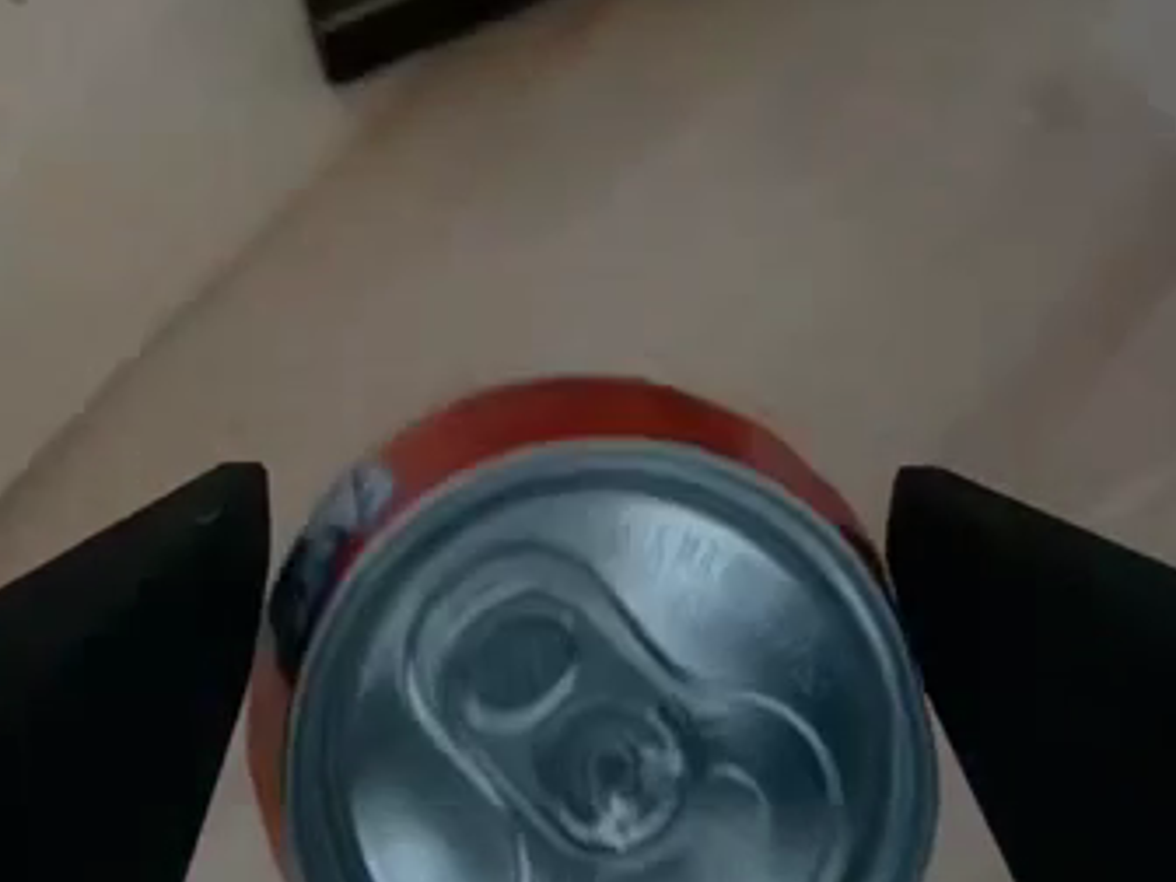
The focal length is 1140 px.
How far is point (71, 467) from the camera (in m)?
0.212
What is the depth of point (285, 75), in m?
0.220
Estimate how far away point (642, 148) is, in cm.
22.2
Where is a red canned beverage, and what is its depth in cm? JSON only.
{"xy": [596, 740], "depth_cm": 9.7}
